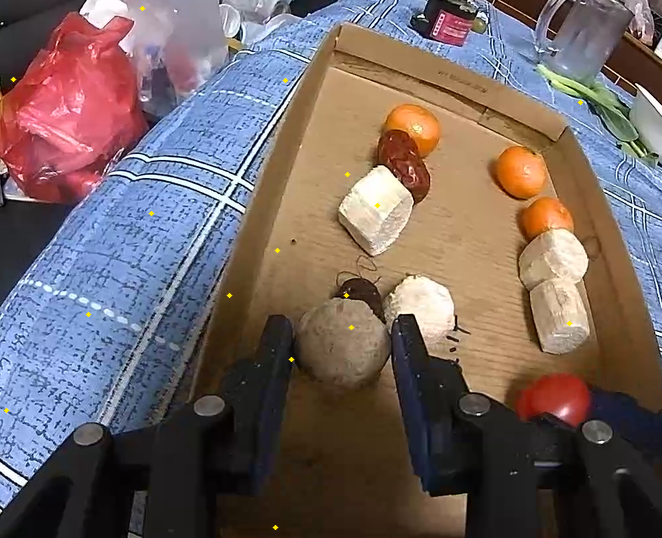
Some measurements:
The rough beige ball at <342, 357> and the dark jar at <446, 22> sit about 398 mm from each other.
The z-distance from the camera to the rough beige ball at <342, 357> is 115 mm.
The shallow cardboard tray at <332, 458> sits 135 mm from the camera.
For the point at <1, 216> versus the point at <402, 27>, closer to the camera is the point at <402, 27>.
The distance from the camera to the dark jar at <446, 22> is 366 mm.
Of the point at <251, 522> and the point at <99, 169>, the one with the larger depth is the point at <99, 169>.
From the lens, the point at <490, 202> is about 237 mm away.
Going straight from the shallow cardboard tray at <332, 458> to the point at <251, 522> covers 37 mm.
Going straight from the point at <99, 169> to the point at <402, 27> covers 435 mm.
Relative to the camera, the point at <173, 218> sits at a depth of 165 mm.
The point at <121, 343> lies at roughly 128 mm from the camera.
